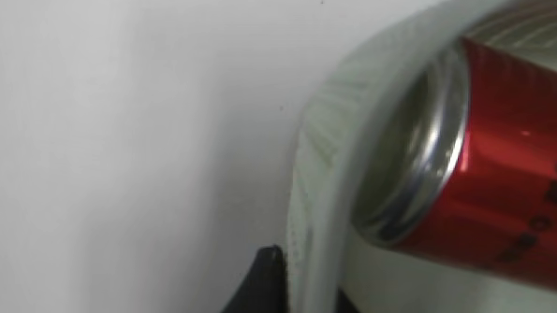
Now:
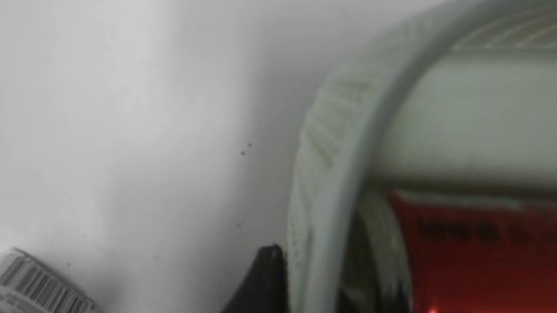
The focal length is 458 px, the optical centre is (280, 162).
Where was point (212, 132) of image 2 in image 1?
out of view
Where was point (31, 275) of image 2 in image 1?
out of view
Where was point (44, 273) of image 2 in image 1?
out of view
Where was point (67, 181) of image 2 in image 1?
out of view
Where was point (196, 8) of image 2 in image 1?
out of view
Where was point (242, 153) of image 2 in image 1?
out of view
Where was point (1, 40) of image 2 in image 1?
out of view
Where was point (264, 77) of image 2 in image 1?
out of view
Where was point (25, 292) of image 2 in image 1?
out of view
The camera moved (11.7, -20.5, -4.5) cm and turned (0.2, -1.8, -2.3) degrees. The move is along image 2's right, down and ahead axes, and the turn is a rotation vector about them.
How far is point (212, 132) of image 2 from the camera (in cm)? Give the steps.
Match in image 1: out of view, so can't triangulate
Depth: about 17.1 cm
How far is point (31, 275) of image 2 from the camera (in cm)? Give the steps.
Match in image 1: out of view, so can't triangulate
Depth: about 16.7 cm
